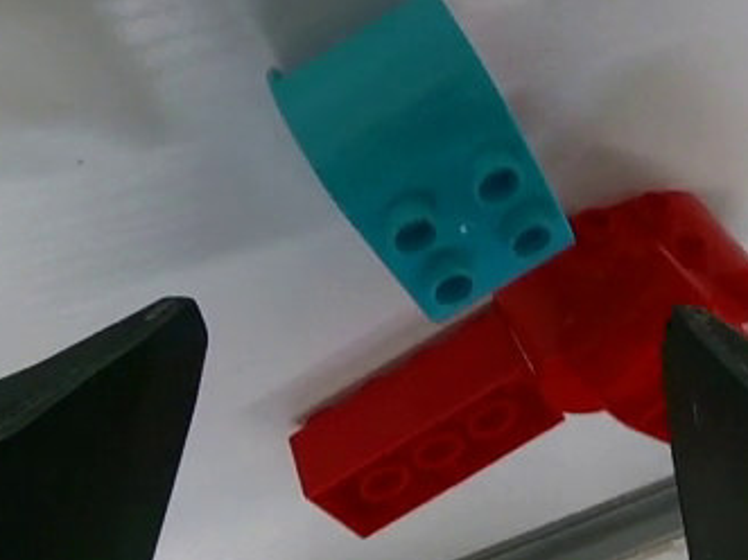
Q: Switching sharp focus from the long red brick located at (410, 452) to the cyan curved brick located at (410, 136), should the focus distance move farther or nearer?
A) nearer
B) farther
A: A
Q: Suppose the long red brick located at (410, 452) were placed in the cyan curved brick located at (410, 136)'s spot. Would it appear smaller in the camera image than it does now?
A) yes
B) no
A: B
